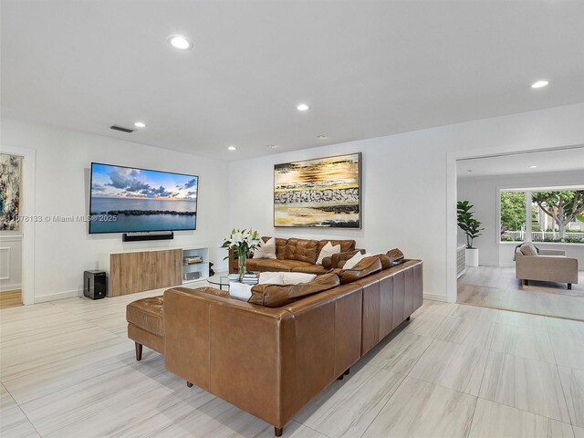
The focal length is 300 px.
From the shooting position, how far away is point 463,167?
6855 mm

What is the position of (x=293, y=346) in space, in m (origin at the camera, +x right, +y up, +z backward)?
(0.01, -0.71, -1.68)

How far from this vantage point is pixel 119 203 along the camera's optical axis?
17.2 ft

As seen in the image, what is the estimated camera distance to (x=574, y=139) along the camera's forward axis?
3.66 meters

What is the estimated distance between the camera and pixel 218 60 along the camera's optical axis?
8.71 feet

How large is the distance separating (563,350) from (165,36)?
4496 millimetres

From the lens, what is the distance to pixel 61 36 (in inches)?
90.9

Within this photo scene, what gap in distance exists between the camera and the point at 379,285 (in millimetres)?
2744

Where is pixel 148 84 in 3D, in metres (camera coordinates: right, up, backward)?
(-1.49, 1.40, -3.13)

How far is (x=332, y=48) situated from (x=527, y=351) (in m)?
3.30

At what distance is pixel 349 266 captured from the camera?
12.7ft

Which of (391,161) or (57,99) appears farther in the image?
(391,161)

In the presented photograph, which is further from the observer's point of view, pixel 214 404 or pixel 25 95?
pixel 25 95

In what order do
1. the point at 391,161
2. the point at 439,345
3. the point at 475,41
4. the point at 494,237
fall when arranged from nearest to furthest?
the point at 475,41
the point at 439,345
the point at 391,161
the point at 494,237

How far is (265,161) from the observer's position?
6.72 metres

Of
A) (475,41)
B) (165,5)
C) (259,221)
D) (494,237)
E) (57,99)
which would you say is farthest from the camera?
(494,237)

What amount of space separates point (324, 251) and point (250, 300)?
3.46m

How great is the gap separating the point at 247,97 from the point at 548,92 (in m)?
3.34

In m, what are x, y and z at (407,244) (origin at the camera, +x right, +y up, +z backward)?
(1.86, -0.40, -4.86)

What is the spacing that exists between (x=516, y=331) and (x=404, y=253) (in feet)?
5.91

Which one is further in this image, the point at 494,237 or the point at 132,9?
the point at 494,237

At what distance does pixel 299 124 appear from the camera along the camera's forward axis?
14.6 feet

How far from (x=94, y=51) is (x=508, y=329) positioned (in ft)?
16.4
